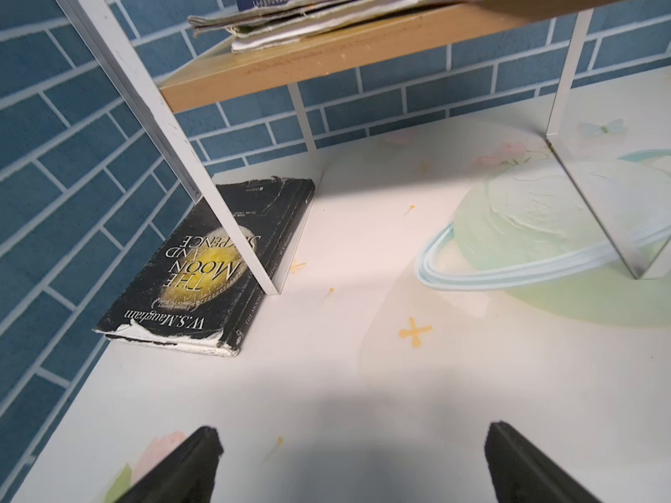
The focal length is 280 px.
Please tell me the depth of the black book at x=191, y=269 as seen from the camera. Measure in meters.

0.297 m.

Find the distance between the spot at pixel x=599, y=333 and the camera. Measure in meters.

0.166 m.

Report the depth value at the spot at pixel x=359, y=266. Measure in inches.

10.2 in.

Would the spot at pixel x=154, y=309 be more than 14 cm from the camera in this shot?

Yes.

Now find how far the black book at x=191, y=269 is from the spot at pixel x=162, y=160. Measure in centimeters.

26.4 cm.

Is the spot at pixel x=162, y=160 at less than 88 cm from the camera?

Yes.

